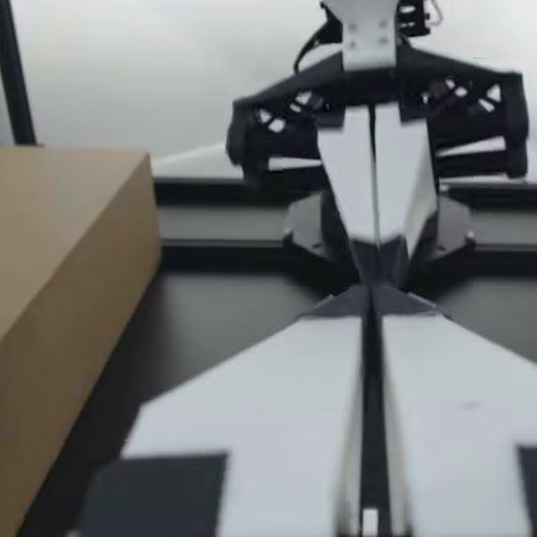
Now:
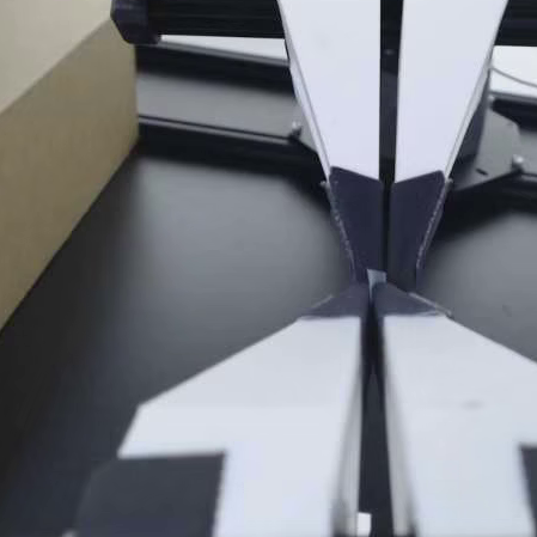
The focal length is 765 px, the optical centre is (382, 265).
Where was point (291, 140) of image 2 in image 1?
[285, 243]
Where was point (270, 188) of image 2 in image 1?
[272, 282]
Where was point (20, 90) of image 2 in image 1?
[80, 231]
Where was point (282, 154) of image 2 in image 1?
[279, 256]
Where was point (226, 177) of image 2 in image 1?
[236, 280]
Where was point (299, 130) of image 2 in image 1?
[291, 234]
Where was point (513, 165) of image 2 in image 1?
[467, 239]
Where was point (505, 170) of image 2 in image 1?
[460, 244]
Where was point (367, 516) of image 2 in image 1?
[374, 516]
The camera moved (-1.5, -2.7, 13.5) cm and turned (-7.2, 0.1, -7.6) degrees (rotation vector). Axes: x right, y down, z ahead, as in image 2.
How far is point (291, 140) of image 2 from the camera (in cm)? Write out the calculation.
In image 1: (285, 243)
Lens distortion: small
Without the rotation = (285, 243) rotated by (7.2, -0.1, 7.6) degrees = (293, 133)
Parallax in y = 133 - 140 = -7 px, too small to triangulate
Depth ≈ 63.6 cm
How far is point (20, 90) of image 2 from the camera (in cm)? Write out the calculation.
In image 1: (80, 231)
Lens distortion: small
Without the rotation = (80, 231) rotated by (7.2, -0.1, 7.6) degrees = (87, 93)
Parallax in x = 87 - 20 = 67 px
Pixels from centre = 87 - 382 = -295 px
Depth = (focal length × move right - pixels from centre × move ahead) / parallax = (765 × (-1.5) - (-295) × 13.5) / 67 = (-1147.5 - (-3982.5)) / 67 = 2835 / 67 = 42.3 cm
